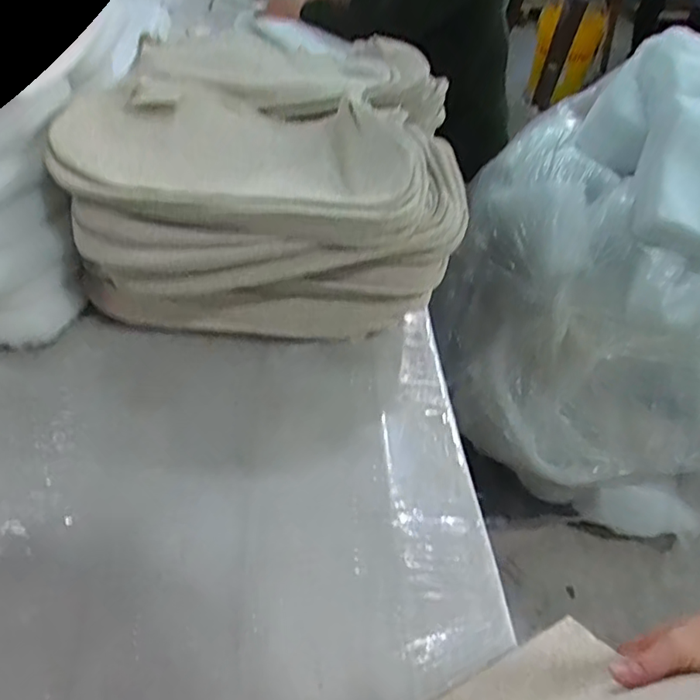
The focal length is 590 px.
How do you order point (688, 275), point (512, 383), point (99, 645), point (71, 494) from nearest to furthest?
point (99, 645) → point (71, 494) → point (688, 275) → point (512, 383)

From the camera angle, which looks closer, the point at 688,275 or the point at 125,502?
the point at 125,502

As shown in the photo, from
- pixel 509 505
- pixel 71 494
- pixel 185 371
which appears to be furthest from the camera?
pixel 509 505

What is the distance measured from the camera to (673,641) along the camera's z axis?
504mm

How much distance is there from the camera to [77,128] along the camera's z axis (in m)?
0.708

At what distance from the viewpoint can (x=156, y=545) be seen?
0.624m

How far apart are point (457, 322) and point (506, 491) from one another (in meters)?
0.454

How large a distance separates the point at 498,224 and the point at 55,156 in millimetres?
891

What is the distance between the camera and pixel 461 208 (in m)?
0.798

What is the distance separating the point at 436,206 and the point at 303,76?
19.55 inches

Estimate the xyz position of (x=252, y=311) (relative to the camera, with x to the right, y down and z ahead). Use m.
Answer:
(-0.133, -0.052, 0.803)

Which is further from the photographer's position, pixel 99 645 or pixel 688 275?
pixel 688 275

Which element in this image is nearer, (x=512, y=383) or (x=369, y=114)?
(x=369, y=114)

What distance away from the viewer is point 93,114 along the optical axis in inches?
28.86

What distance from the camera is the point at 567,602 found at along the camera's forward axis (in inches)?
55.94

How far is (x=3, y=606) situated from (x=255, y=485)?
0.884 ft

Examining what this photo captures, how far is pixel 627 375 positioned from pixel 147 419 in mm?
944

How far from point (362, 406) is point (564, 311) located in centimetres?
63.8

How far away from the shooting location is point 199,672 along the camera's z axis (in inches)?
21.54

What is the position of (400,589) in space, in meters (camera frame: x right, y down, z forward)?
(0.053, 0.250, 0.612)

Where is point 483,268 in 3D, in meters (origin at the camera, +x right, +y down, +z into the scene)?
(0.290, -0.178, 1.276)

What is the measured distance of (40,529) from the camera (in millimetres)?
615

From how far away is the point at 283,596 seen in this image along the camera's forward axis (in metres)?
0.595
